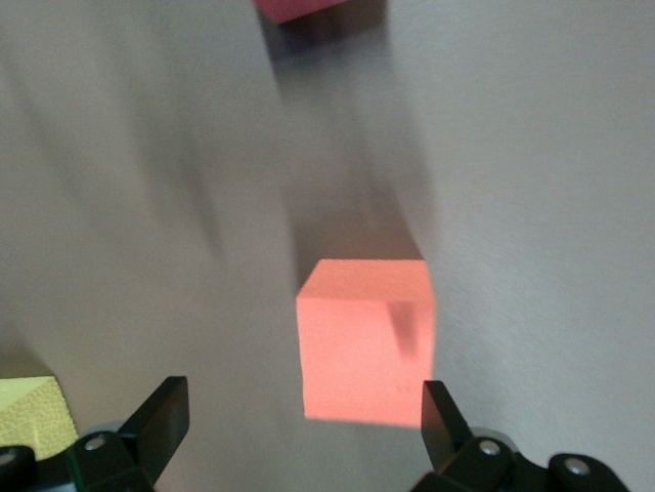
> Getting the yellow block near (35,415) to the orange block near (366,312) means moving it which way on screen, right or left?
Right
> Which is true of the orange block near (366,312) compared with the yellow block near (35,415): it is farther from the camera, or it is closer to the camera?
Closer
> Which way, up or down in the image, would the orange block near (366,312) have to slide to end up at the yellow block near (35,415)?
Down
